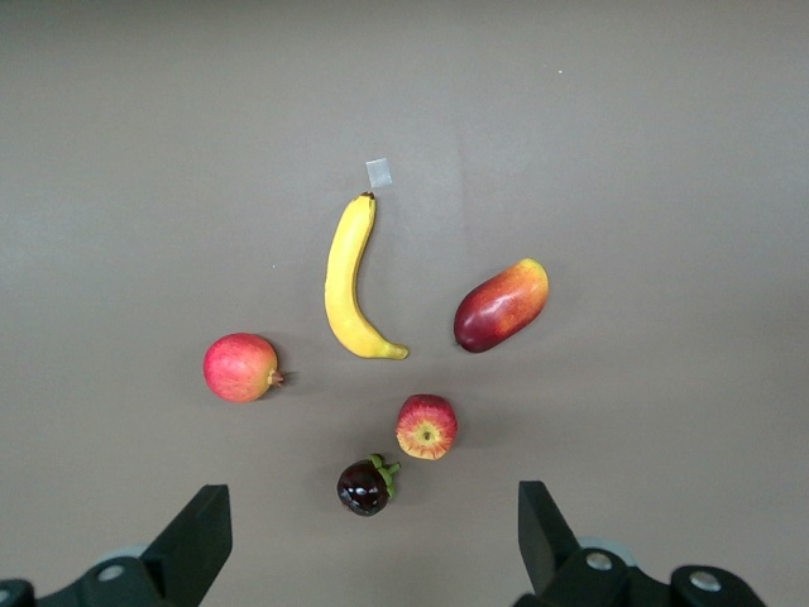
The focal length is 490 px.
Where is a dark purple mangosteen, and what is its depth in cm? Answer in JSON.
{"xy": [367, 486], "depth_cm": 54.5}
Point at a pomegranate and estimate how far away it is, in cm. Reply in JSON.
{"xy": [242, 367], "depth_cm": 52.3}
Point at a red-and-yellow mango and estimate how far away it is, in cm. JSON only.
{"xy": [502, 306], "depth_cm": 50.8}
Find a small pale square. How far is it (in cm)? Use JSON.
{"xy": [378, 173], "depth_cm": 55.4}
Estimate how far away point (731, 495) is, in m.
0.58
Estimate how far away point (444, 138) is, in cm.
54.7
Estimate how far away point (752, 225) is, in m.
0.54
